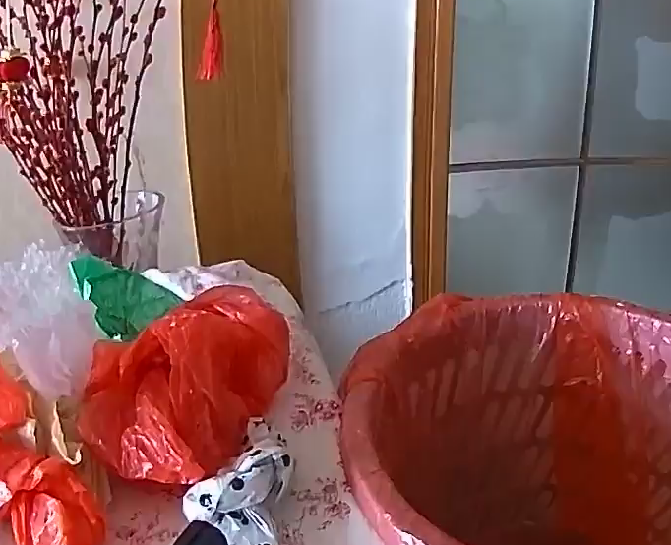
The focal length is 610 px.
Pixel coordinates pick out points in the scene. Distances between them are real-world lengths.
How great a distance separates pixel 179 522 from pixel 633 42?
4.825ft

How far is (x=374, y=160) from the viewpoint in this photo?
98.2 cm

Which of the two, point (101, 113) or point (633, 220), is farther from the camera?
point (633, 220)

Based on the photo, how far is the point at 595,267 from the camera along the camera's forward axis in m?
1.534

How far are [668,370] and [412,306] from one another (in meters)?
0.701

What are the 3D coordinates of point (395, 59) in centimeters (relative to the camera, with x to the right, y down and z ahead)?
(8.1, -33.9, 92.4)

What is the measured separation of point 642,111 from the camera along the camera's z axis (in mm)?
1381

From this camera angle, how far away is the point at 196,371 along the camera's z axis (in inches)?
12.08

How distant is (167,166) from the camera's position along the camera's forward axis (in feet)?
2.984

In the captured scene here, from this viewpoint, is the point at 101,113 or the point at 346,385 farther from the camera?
the point at 101,113

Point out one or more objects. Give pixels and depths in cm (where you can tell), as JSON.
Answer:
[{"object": "spotted bag", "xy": [249, 498], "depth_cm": 26.4}, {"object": "glass-panelled wooden door", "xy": [583, 55]}, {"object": "red bag", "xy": [574, 458], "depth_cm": 45.3}]

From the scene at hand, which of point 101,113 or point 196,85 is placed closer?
point 101,113

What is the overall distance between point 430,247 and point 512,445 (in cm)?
60.9

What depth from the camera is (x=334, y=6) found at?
87.2cm

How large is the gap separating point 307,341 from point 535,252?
1.183m

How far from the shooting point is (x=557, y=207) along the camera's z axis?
4.728ft

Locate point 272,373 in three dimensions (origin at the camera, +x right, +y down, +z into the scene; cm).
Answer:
(-3.8, 5.8, 35.6)

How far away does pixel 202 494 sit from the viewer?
0.262m
